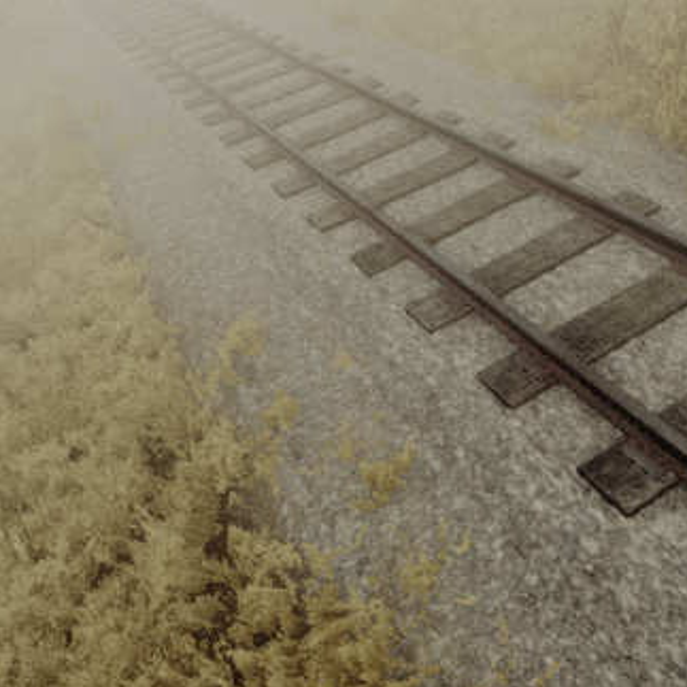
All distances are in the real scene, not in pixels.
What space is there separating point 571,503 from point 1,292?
7.07m

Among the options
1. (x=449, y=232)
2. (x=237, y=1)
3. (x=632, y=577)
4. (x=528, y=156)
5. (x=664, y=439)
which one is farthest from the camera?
(x=237, y=1)

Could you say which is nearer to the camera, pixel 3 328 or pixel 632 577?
pixel 632 577

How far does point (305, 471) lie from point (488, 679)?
6.33 feet

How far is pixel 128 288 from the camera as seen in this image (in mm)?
7707

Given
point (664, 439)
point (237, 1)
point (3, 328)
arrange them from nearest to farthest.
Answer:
point (664, 439) < point (3, 328) < point (237, 1)

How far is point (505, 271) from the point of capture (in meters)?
5.70

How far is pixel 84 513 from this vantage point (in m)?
5.23

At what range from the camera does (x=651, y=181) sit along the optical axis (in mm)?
6408

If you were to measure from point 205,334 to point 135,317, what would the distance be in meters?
1.16

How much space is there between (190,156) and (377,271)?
4666 mm

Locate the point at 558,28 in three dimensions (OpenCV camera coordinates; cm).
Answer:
(371, -545, 1105)

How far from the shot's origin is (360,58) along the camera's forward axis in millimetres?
11332

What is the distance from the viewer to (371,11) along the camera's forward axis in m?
13.8

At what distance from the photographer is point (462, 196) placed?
6.87m

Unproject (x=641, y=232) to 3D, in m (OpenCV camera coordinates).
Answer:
(2.52, -0.95, 5.57)

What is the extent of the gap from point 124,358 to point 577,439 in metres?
4.44

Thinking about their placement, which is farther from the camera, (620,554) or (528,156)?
(528,156)

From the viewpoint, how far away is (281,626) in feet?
15.0

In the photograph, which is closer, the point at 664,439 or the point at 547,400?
the point at 664,439

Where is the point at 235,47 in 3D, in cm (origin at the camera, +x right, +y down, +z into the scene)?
(-211, -580, 1282)

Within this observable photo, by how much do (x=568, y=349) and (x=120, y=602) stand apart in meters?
3.43

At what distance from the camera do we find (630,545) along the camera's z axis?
3.78 m
